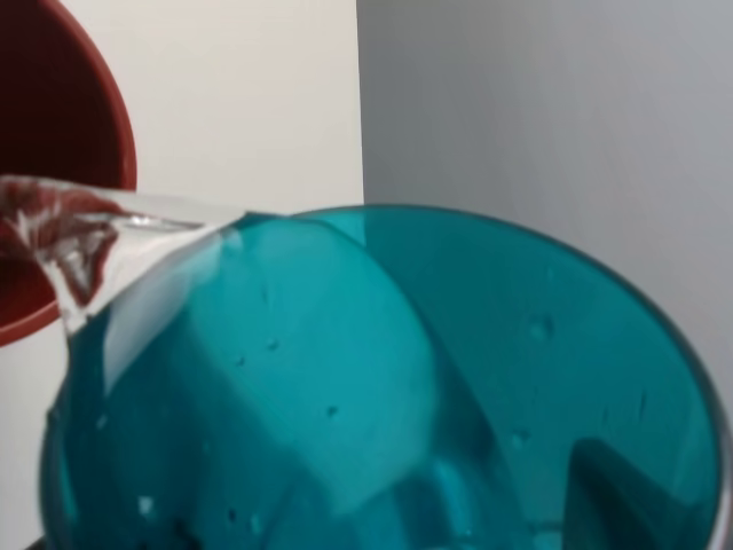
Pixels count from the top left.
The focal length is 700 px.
I'm trying to figure out if the surface at <676, 297> or the surface at <135, 21> is closer to the camera. Which?
A: the surface at <676, 297>
B: the surface at <135, 21>
B

I'm trying to figure out if the surface at <514, 39> or the surface at <701, 205> is closer to the camera. Which?
A: the surface at <514, 39>
B: the surface at <701, 205>
B

I'm trying to figure out if the surface at <348, 125> or the surface at <206, 79> is closer to the camera. Which?
A: the surface at <206, 79>
B: the surface at <348, 125>
A

